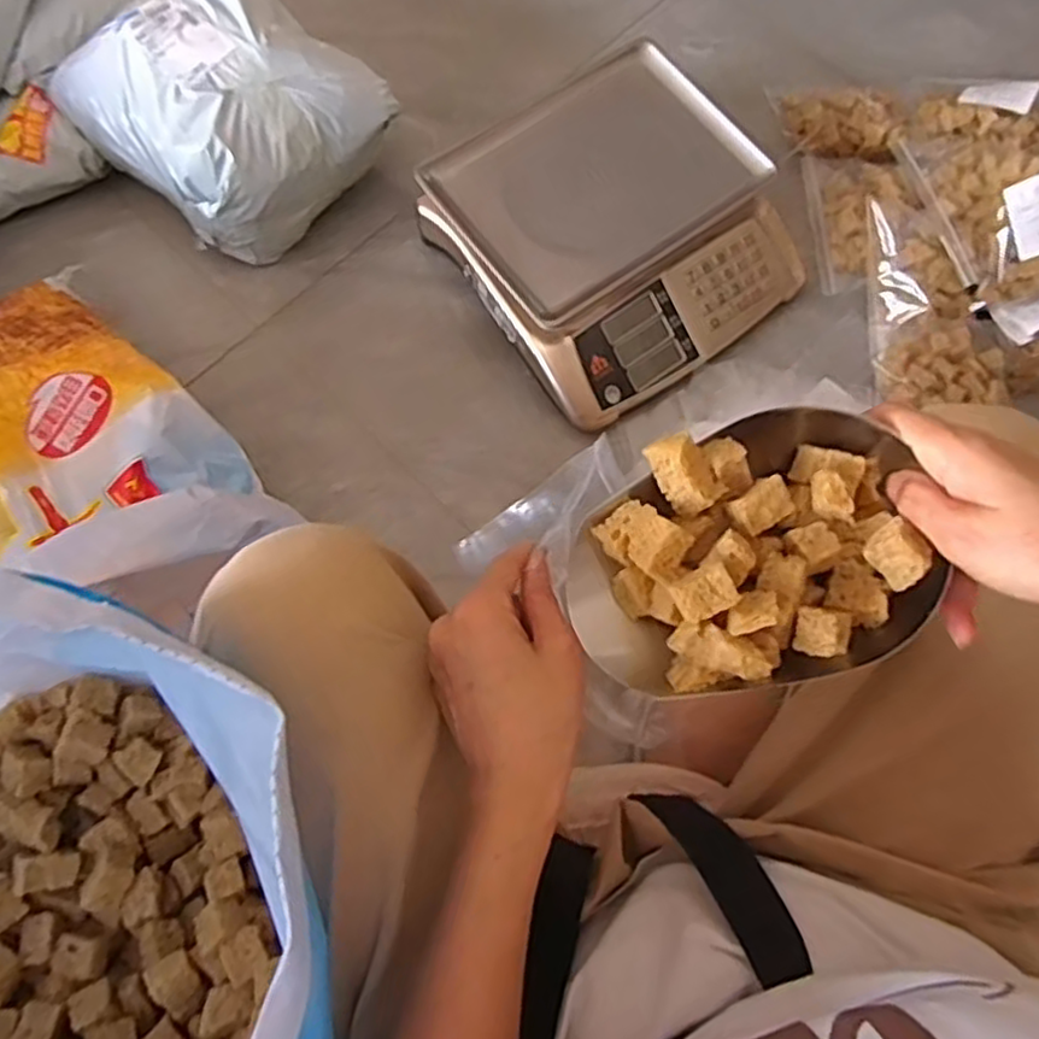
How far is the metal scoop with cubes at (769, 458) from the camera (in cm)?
36.6
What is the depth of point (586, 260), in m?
0.86
